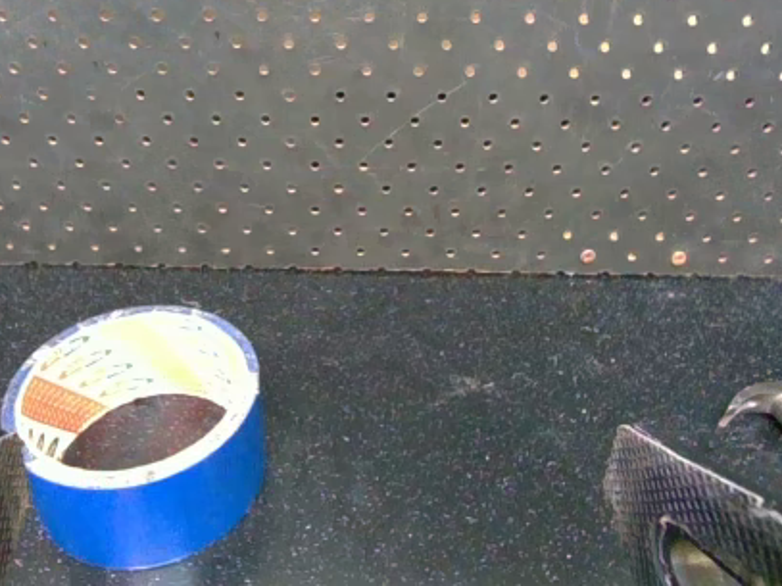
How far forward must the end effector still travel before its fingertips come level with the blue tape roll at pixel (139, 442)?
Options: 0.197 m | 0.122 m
0.122 m
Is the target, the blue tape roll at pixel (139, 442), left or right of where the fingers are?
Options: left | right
left
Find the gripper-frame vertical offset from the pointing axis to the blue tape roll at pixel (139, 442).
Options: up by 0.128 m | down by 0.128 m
down by 0.128 m
